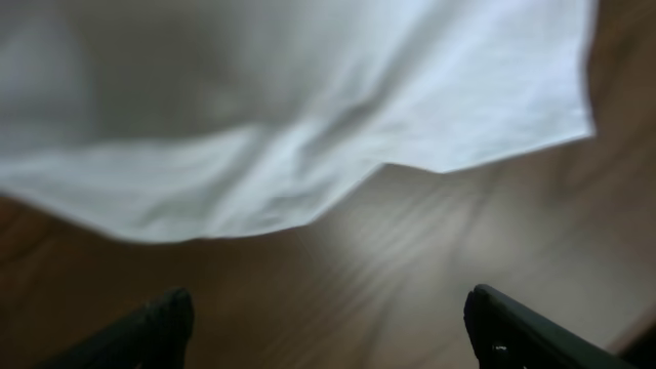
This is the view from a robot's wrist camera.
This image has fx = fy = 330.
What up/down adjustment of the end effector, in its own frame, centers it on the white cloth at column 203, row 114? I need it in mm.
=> 27 mm up.
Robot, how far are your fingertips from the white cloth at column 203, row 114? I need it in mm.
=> Around 133 mm.
